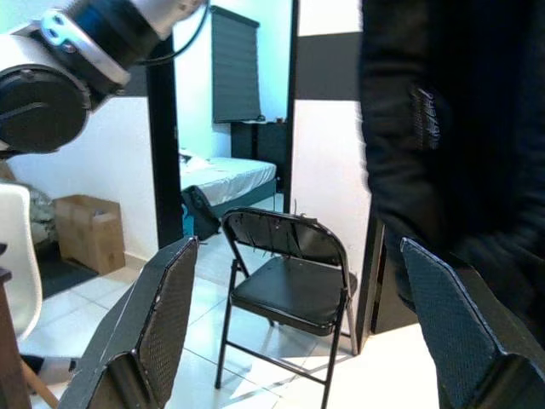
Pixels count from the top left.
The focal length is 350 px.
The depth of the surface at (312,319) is 90 cm.
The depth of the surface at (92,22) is 24 cm.
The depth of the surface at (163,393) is 7 cm.
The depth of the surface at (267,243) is 102 cm.
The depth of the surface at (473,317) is 7 cm.
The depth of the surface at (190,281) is 9 cm.
